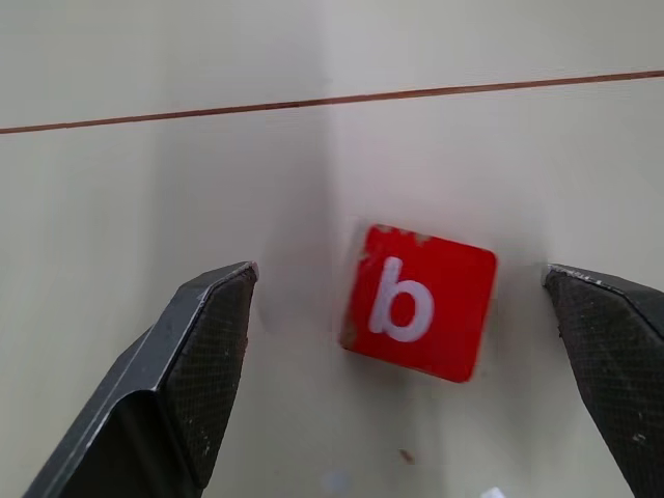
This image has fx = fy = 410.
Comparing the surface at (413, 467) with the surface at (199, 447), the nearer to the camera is the surface at (199, 447).
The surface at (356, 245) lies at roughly 106mm from the camera.
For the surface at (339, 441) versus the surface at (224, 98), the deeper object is the surface at (224, 98).
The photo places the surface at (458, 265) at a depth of 96mm.
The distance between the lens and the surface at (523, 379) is 94mm.
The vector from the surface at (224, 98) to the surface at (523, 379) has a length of 114mm.
